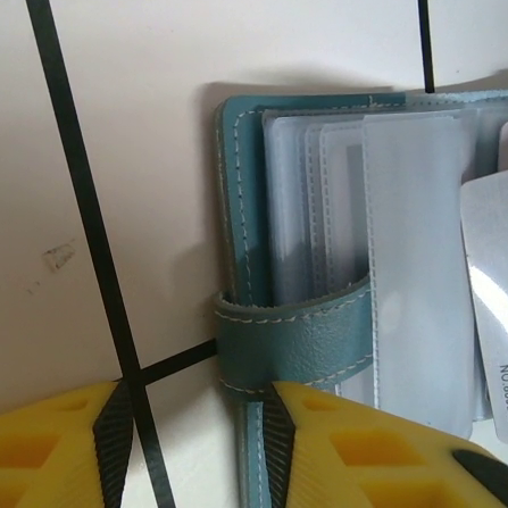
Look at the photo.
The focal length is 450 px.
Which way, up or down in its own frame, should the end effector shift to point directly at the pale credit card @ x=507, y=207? Up.
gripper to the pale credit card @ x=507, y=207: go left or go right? Right.
